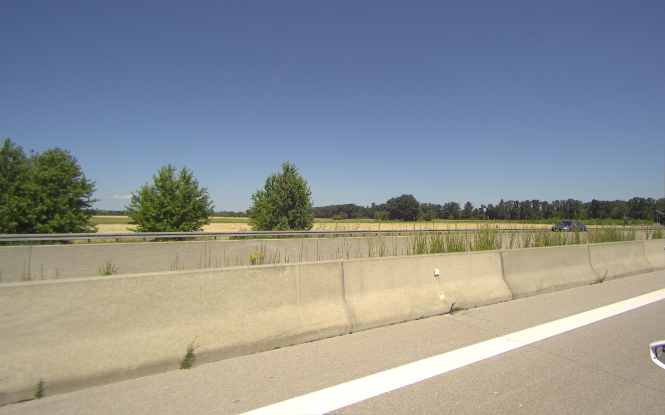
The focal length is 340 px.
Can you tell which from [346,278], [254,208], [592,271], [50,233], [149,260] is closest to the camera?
[346,278]

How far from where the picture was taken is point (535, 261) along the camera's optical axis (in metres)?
6.90

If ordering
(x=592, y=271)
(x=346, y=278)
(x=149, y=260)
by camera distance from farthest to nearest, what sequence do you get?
1. (x=592, y=271)
2. (x=149, y=260)
3. (x=346, y=278)

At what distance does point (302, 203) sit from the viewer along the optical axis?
95.1ft

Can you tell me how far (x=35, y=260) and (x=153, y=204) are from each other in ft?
70.8

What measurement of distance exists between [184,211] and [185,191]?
142 cm

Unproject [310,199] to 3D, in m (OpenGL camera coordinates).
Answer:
(-2.17, 0.93, -30.26)

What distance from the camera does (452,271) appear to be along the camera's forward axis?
18.2 ft

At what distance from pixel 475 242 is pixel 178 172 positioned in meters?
22.4

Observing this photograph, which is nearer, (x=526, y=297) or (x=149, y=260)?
(x=149, y=260)

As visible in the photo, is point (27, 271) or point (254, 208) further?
point (254, 208)

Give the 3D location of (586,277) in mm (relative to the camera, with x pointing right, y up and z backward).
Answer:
(5655, -1471, -7669)

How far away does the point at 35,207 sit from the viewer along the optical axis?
65.4 feet

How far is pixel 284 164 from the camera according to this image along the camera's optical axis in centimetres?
2905

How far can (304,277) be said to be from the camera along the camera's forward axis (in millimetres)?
4122

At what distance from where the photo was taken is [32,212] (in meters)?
19.8

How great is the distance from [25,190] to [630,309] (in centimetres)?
2693

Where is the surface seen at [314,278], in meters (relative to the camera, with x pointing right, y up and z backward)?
(-0.25, -0.81, -4.17)

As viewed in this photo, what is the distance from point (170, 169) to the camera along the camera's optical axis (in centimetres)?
2474

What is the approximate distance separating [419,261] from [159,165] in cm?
2329

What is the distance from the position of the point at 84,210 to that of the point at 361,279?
979 inches

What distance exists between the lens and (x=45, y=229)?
21.2 meters

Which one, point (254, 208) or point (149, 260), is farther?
point (254, 208)
